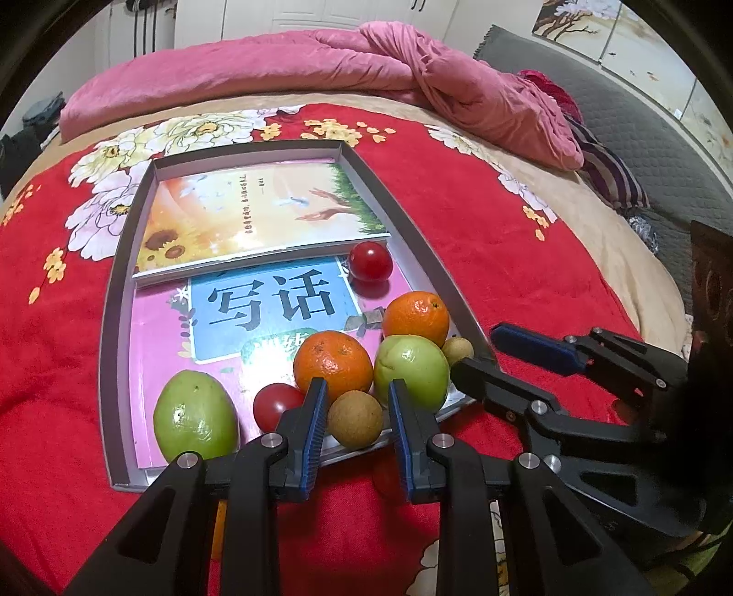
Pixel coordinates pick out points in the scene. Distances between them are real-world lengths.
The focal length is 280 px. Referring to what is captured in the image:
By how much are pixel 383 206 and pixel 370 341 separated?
0.433 ft

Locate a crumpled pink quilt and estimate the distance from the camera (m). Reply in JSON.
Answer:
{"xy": [412, 77], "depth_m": 0.545}

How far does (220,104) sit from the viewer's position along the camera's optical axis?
394 millimetres

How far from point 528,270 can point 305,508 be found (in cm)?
30.0

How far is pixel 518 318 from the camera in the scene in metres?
0.23

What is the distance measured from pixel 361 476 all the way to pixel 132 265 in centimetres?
21.3

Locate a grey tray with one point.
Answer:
[106, 321]

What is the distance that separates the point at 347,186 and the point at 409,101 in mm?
559

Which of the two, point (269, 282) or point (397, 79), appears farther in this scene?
point (397, 79)

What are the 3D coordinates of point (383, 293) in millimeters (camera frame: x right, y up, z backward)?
(16, 15, -209)

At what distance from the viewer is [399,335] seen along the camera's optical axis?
0.474 ft

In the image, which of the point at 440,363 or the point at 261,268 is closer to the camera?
the point at 440,363

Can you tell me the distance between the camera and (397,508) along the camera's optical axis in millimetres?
131

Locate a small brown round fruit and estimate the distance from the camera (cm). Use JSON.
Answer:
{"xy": [355, 420], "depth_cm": 11.2}

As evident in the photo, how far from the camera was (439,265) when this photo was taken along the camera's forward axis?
0.653 ft

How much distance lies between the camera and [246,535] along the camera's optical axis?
0.140 feet

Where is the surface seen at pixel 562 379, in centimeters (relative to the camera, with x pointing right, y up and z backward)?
(17.6, -5.7, -19.6)

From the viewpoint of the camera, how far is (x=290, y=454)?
0.07m

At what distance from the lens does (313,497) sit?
126mm

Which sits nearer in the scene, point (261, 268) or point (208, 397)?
point (208, 397)
